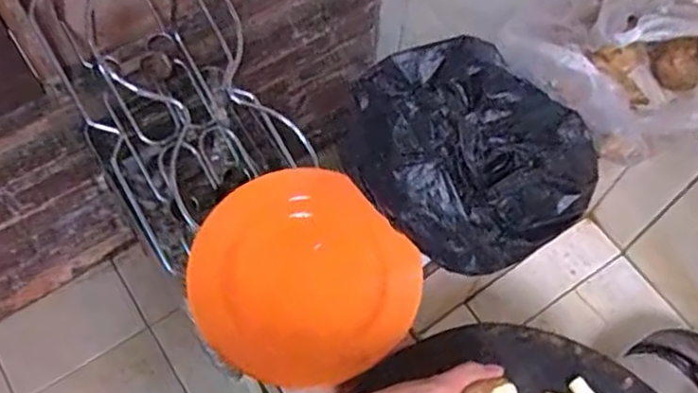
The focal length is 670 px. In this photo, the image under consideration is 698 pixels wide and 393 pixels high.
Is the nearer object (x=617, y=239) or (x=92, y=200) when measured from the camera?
(x=617, y=239)

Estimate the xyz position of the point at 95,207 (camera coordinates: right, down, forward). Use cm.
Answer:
(-49.3, 2.2, 128.4)

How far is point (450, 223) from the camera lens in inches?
23.73

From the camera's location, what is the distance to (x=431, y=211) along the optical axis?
603mm

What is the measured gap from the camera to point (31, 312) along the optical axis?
1387 millimetres

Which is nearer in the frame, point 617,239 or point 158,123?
point 617,239

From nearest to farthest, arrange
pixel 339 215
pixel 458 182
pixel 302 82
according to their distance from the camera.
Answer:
pixel 458 182, pixel 339 215, pixel 302 82

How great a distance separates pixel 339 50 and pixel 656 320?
79.6 cm

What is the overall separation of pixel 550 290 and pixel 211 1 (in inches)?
27.82

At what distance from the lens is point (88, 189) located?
1220 mm

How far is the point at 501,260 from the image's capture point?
2.082 ft

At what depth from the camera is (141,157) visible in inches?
43.41

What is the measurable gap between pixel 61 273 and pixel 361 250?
0.96 m

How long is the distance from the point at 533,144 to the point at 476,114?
0.208 ft

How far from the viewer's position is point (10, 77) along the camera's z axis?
99.1 centimetres

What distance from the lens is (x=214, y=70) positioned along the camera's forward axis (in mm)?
1108

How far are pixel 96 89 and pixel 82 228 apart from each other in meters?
0.35

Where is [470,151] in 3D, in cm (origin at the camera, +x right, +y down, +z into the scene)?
(10.7, -4.0, 60.2)

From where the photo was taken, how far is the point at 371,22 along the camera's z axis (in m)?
1.37

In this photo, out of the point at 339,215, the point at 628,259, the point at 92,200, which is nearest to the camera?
the point at 339,215

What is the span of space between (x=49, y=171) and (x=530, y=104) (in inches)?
32.70

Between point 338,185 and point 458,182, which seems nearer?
point 458,182

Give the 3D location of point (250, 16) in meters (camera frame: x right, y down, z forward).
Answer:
(-0.177, -0.322, 1.203)
